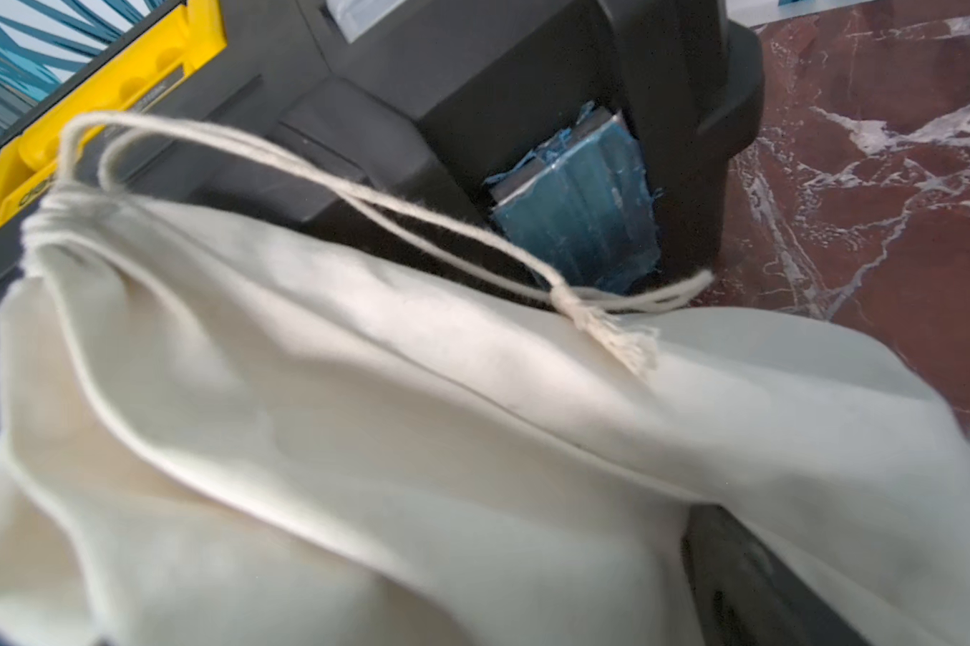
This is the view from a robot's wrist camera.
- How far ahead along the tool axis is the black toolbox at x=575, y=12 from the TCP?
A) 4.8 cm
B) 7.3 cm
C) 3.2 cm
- B)
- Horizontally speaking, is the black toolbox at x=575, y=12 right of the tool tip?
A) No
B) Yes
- B)
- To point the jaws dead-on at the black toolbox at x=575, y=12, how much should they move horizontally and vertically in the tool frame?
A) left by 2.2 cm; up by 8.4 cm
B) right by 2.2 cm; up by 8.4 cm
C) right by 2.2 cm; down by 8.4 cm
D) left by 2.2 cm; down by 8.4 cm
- B)
